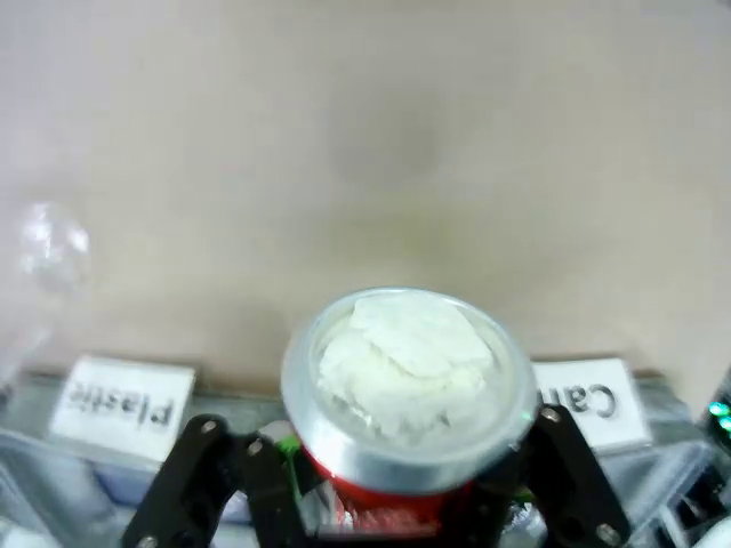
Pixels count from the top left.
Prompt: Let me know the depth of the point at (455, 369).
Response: 10.5 centimetres

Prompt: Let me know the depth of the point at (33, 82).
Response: 18.0 centimetres

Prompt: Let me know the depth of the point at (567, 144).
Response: 21.4 centimetres

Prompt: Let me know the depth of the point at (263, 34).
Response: 18.4 centimetres

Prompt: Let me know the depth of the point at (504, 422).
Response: 9.7 centimetres

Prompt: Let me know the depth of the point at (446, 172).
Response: 22.3 centimetres

